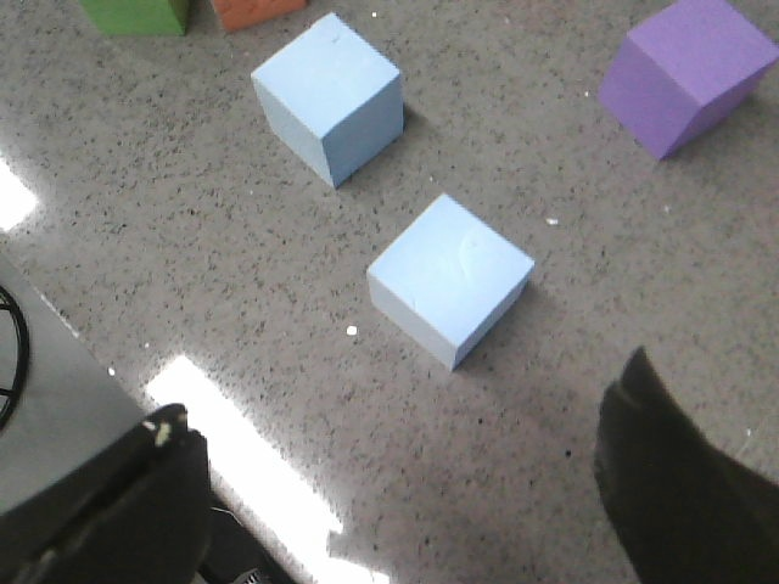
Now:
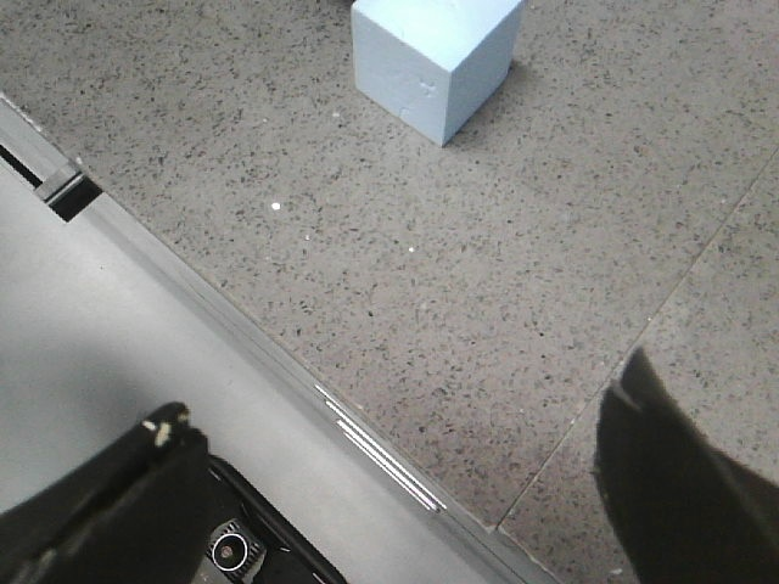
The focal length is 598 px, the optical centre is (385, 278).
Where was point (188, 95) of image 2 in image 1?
[214, 305]
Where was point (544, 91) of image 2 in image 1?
[554, 315]
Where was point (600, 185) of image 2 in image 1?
hidden
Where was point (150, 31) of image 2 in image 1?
[181, 233]
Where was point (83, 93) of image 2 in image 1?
[117, 299]
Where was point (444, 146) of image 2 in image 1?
[453, 371]
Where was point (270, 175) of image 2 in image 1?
[287, 396]
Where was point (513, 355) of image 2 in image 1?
out of view
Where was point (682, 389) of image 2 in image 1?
out of view
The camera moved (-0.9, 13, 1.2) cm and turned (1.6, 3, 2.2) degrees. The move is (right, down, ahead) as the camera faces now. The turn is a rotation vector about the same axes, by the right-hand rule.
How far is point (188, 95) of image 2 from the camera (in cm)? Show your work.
Same point in image 1: (214, 305)
Lens distortion: small
With the camera's turn undone = (214, 305) rotated by (-1.6, -3, -2.2) degrees = (181, 330)
Shift in y = 330 - 95 = 235 px
Pixels from centre = 330 - 278 = 52 px
Depth = (focal length * move down - pixels from centre * move ahead) / shift = (598 * 13 - 52 * 1.2) / 235 = (7774 - 62.4) / 235 = 7711.6 / 235 = 32.8 cm
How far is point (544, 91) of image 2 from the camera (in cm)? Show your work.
Same point in image 1: (554, 315)
Lens distortion: small
With the camera's turn undone = (554, 315) rotated by (-1.6, -3, -2.2) degrees = (523, 325)
Shift in y = 325 - 91 = 234 px
Pixels from centre = 325 - 278 = 47 px
Depth = (focal length * move down - pixels from centre * move ahead) / shift = (598 * 13 - 47 * 1.2) / 234 = (7774 - 56.4) / 234 = 7717.6 / 234 = 33.0 cm
